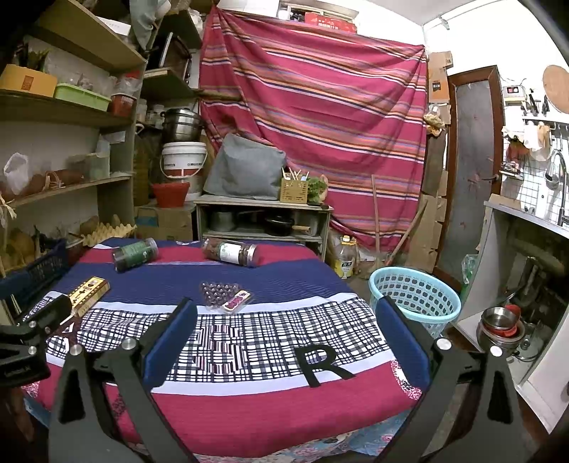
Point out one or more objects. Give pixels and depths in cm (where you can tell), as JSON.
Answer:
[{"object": "light blue laundry-style basket", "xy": [414, 299], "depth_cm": 54.2}, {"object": "door", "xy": [473, 160]}, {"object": "striped red sheet", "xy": [313, 114], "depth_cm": 137.9}]

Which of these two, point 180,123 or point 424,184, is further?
point 424,184

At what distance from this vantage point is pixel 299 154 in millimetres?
1467

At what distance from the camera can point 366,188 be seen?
1.645 metres

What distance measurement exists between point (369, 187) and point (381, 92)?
0.800 meters

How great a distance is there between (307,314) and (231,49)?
1.724 meters

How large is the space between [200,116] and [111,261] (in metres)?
1.127

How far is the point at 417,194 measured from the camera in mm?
1675

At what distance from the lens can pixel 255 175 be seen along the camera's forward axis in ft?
3.908

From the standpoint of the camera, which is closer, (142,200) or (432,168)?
(142,200)

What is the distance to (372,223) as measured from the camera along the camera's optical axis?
1689 millimetres

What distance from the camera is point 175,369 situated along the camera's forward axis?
22.5 cm

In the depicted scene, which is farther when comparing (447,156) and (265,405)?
(447,156)

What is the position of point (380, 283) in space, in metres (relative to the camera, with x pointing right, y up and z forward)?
(0.257, -0.132, 0.544)

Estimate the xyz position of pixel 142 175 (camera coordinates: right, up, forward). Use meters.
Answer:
(-0.831, 0.342, 1.047)

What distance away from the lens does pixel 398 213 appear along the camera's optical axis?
5.604 feet

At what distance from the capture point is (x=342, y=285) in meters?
0.484

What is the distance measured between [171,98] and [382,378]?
1789mm
